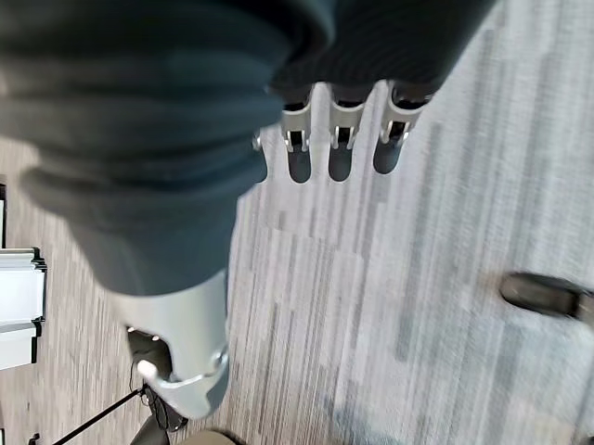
Pick the farther one: the point at <175, 395> or the point at <384, 206>.

Ranking the point at <175, 395> and the point at <384, 206> by depth, the farther comes out as the point at <384, 206>.

Pick the farther one: the point at <257, 370> or the point at <498, 311>.

Ranking the point at <257, 370> and the point at <498, 311> by depth, the farther comes out as the point at <257, 370>.

Pick the farther one: the point at <71, 347> or the point at <278, 289>.

Ranking the point at <71, 347> and the point at <278, 289> by depth, the farther comes out as the point at <71, 347>.

